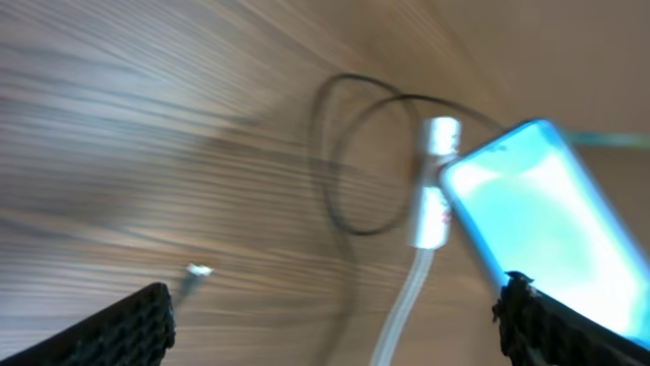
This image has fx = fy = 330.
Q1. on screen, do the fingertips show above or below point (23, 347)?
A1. above

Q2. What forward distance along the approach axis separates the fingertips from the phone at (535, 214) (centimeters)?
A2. 6.9

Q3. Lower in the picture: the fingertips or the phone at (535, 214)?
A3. the fingertips

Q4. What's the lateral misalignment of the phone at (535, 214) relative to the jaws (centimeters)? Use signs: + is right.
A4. +10.5

